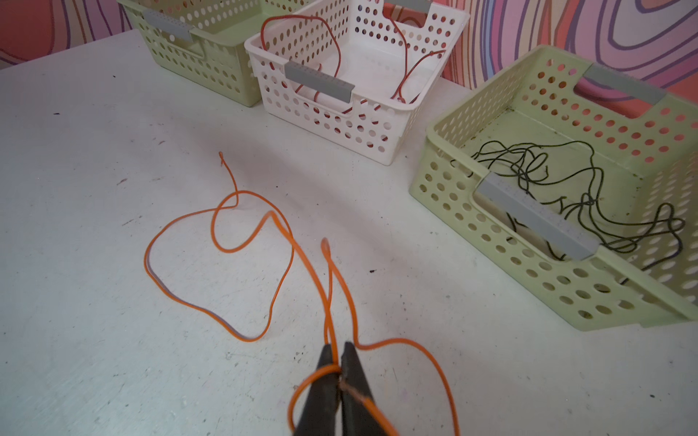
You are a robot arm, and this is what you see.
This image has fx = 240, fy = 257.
> Is it the spot at pixel <77, 62> or the spot at pixel <129, 125> that's closer to the camera? Return JSON.
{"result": "spot at pixel <129, 125>"}
> How far do you reckon the spot at pixel <198, 246> is from the spot at pixel <77, 62>, in meters? Roughly is fine. Return JSON.
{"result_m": 0.41}
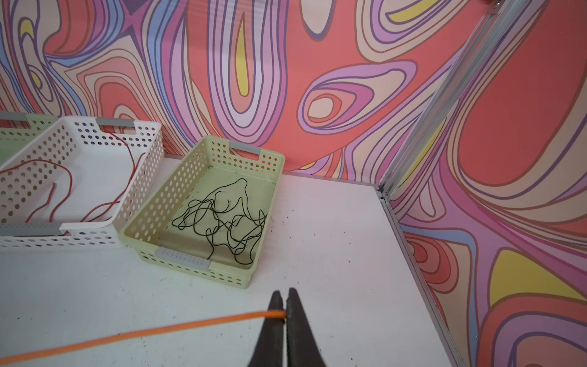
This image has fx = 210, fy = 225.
> Is it the spot at pixel <188, 237> or the spot at pixel <376, 88> that's closer to the camera? Return JSON.
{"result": "spot at pixel <188, 237>"}
> How far do you reckon the spot at pixel <376, 88> is from the spot at pixel <523, 124>, in meters? Roughly is fine. Return JSON.
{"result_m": 0.25}
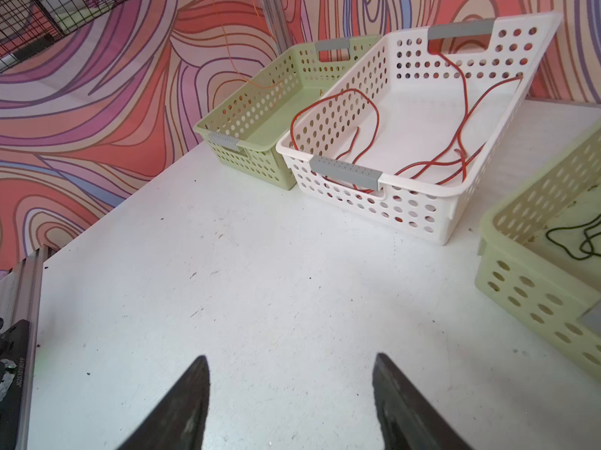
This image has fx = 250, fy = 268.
> Is it the spot at pixel <485, 122> or the spot at pixel <415, 252> that's closer to the camera? Return JSON.
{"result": "spot at pixel <415, 252>"}
> How far do you reckon the spot at pixel <59, 356> is from the spot at pixel <41, 194>, in meters? Roughly is fine. Return JSON.
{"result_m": 0.35}
